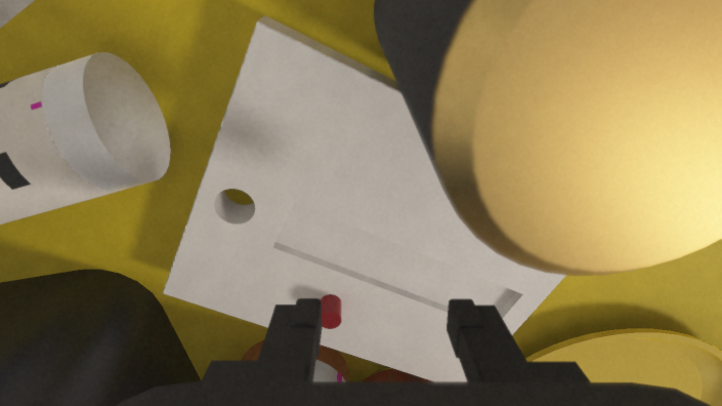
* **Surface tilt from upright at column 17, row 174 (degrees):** 85
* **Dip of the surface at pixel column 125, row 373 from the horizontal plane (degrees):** 90
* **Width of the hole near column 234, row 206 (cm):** 1.8
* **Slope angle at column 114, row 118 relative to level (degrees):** 90
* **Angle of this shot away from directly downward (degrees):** 29
